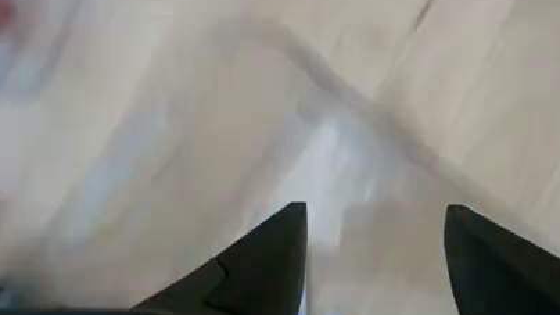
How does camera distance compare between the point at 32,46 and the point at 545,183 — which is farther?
the point at 32,46

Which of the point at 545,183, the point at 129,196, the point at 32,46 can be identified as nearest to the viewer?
the point at 545,183

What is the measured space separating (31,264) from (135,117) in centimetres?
11.8

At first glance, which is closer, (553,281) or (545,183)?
(553,281)

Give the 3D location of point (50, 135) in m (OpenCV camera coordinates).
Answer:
(-0.151, -0.015, 0.315)

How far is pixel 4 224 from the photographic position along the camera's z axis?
0.321 m

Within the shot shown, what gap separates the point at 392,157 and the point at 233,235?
0.104 metres

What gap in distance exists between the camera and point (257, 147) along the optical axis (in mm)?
270

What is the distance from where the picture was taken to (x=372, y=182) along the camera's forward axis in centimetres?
24.7

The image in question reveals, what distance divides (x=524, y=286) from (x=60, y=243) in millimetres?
302

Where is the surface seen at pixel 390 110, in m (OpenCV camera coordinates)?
(0.062, -0.027, 0.247)

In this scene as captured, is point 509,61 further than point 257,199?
No

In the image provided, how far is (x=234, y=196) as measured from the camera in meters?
0.272

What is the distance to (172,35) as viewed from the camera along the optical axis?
293mm

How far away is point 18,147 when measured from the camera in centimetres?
32.2

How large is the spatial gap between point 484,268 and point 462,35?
0.629ft

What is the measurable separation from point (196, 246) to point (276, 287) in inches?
8.25

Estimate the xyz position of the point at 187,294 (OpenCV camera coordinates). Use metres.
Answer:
(-0.013, 0.019, 0.065)

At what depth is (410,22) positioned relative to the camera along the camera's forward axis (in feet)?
0.809

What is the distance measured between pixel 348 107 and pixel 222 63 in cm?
8.4

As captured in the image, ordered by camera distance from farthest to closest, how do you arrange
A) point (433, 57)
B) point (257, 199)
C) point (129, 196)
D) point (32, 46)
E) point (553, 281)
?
1. point (32, 46)
2. point (129, 196)
3. point (257, 199)
4. point (433, 57)
5. point (553, 281)

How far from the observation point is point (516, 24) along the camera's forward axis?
229 millimetres

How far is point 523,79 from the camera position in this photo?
226mm
